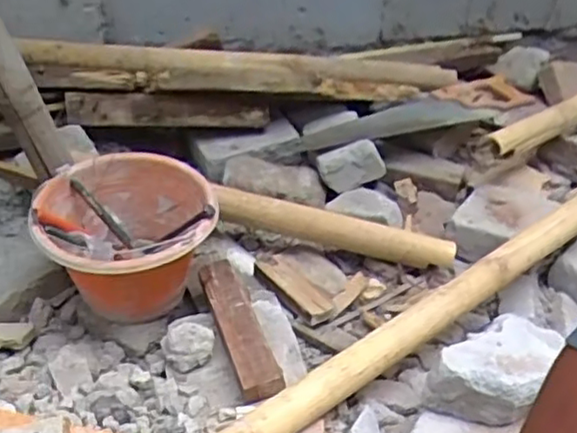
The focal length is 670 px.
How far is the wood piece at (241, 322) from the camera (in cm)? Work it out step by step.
Endpoints: (215, 261), (267, 399)
Actual size ≈ 20.8 cm
Size in pixels = √((267 − 215)² + (399 − 261)²) = 147 px
Depth = focal length × actual size / size in pixels = 670 × 20.8 / 147 = 94.8 cm
